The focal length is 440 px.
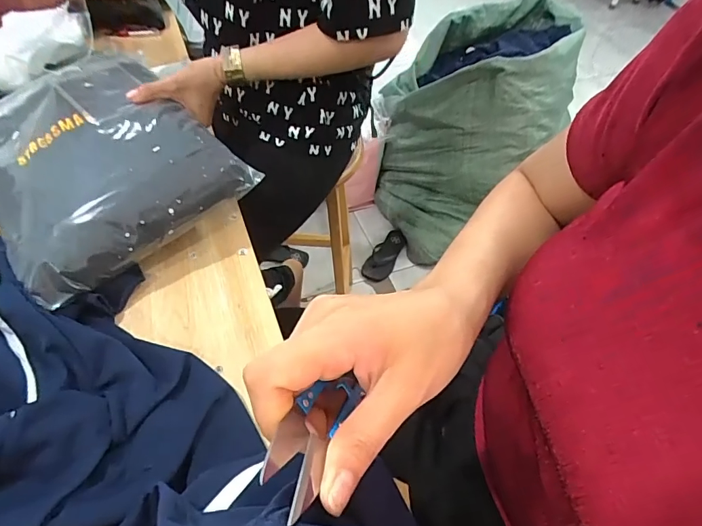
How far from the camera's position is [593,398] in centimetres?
20.1

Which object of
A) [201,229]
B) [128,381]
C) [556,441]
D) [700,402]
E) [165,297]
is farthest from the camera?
[201,229]

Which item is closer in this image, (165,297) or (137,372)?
(137,372)

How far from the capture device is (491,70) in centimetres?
115.9

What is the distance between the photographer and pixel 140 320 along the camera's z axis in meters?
0.467

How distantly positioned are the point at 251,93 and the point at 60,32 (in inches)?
15.65

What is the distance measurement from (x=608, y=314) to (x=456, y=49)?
1484 millimetres

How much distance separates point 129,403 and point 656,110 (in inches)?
17.19

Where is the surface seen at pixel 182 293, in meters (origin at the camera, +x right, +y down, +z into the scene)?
(-0.194, 0.034, 0.495)

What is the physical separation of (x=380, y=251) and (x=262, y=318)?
105.9cm

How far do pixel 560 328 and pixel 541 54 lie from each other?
1.150 metres

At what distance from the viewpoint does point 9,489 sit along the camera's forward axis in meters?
0.312

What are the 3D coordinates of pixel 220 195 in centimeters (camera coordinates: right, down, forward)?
(-15.1, -7.7, 49.6)

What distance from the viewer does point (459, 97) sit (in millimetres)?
1207

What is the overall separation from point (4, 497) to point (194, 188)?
1.031ft

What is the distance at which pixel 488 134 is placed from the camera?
1278mm

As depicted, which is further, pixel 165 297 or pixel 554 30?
pixel 554 30

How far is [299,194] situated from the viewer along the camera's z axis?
26.99 inches

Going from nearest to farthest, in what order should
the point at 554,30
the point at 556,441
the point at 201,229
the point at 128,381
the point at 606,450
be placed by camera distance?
the point at 606,450 → the point at 556,441 → the point at 128,381 → the point at 201,229 → the point at 554,30

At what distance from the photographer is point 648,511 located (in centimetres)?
17.4

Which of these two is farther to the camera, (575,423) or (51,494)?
(51,494)

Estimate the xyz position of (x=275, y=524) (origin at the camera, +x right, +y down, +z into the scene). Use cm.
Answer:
(-2.6, 8.9, 15.0)

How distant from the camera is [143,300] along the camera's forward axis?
19.05 inches
